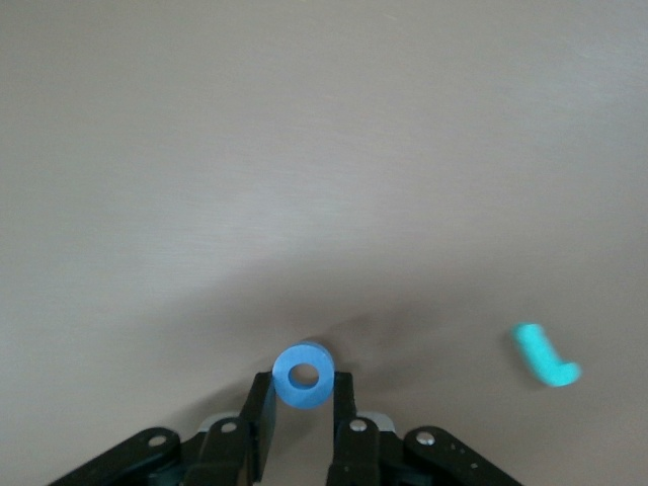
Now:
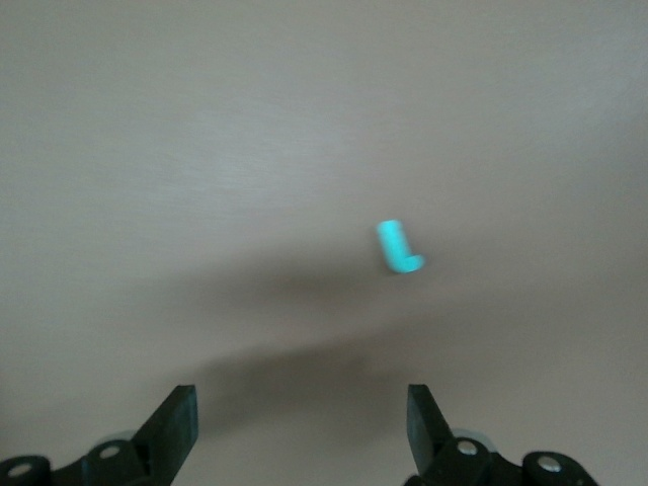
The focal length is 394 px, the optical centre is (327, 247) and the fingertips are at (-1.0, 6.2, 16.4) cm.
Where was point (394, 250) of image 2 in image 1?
[540, 357]
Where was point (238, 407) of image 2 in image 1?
out of view
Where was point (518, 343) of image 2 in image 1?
out of view
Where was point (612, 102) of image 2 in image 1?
out of view
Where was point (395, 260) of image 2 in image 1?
[544, 370]
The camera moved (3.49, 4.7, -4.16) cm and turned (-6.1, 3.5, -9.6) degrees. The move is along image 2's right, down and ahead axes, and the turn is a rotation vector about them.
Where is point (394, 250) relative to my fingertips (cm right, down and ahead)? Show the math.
Same point in image 1: (540, 357)
Lens distortion: small
With the camera's turn undone = (540, 357) rotated by (6.1, -3.5, 9.6) degrees = (488, 340)
Parallax in x = 488 - 394 = 94 px
Pixels from centre = 488 - 327 = 161 px
Depth = (focal length * move right - pixels from centre * move ahead) / parallax = (394 * 3.49 - 161 * (-4.16)) / 94 = (1375.06 - (-669.76)) / 94 = 2044.82 / 94 = 21.8 cm
Right of the camera = (x - centre x) * depth / focal length = (394 - 327) * 21.8 / 394 = 3.7 cm
Down from the camera = (y - centre y) * depth / focal length = (250 - 247) * 21.8 / 394 = 0.2 cm
Offset = (right, down, depth) - fingertips = (3.7, 0.2, 21.8) - (-1.0, 6.2, 16.4) = (4.7, -6.0, 5.4) cm
Is that point where the fingertips would close? no
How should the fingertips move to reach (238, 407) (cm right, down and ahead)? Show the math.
Same point in image 1: out of view, so can't triangulate
Estimated depth ≈ 22.9 cm
Right of the camera = (x - centre x) * depth / focal length = (238 - 327) * 22.9 / 394 = -5.2 cm
Down from the camera = (y - centre y) * depth / focal length = (407 - 247) * 22.9 / 394 = 9.3 cm
Offset = (right, down, depth) - fingertips = (-5.2, 9.3, 22.9) - (-1.0, 6.2, 16.4) = (-4.2, 3.1, 6.5) cm
Is that point where the fingertips would close? no
